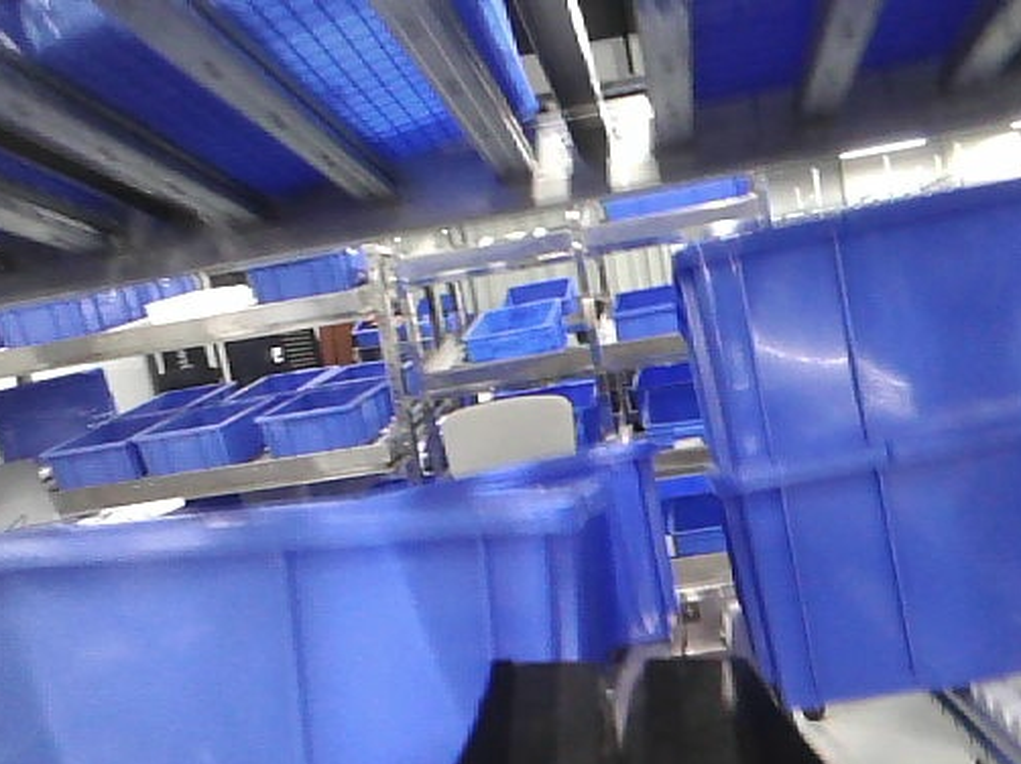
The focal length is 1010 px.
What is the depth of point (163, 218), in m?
1.217
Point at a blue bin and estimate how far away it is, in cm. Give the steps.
Pixel: (969, 448)
Endpoints: (928, 197), (999, 673)
Size in pixels = √((999 - 928)² + (673 - 197)²) = 481 px
Real size ≈ 31.8 cm
Distance = focal length · real size / size in pixels = 1010 · 31.8 / 481 = 66.8 cm
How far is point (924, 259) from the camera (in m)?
0.652
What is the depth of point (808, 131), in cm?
112.8
